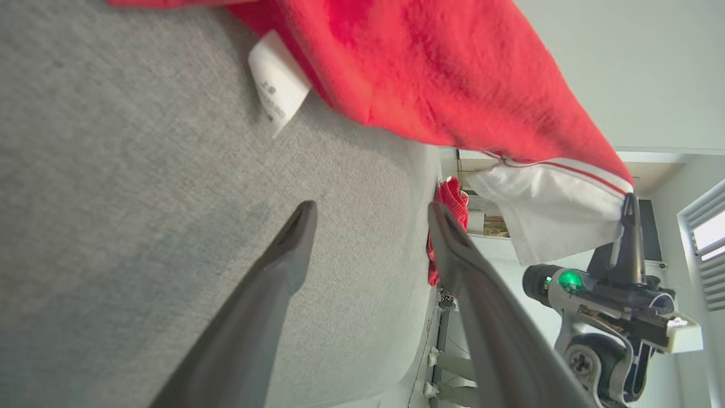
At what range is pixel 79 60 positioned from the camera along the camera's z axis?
0.06m

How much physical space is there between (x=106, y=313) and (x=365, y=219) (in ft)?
0.50

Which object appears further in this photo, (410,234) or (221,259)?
(410,234)

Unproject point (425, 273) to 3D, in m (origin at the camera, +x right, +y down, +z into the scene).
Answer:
(0.107, 0.131, 0.466)

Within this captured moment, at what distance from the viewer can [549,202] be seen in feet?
0.79

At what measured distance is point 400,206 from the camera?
0.28 m

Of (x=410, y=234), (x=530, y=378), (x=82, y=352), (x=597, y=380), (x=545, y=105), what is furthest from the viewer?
(x=410, y=234)

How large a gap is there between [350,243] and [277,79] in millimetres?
127

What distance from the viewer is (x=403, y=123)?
15.4 cm

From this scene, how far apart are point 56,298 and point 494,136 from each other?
21.9 centimetres

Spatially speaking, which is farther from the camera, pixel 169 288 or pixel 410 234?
pixel 410 234

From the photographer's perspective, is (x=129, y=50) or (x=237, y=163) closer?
(x=129, y=50)

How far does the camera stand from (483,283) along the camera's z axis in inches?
2.78

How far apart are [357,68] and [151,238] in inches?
4.19

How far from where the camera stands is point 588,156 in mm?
212

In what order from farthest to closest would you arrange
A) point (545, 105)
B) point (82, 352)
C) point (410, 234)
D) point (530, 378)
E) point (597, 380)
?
point (410, 234) > point (597, 380) > point (545, 105) > point (82, 352) > point (530, 378)

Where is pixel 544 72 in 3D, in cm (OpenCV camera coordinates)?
(10.7, -7.3, 15.9)

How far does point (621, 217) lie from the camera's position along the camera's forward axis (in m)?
0.22

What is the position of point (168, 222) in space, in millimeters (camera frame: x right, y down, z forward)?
(-65, 9, 92)

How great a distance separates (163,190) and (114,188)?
1.3cm

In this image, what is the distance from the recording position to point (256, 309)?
6.7 cm

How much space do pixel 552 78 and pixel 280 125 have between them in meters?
0.16

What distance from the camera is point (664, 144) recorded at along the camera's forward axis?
0.74m
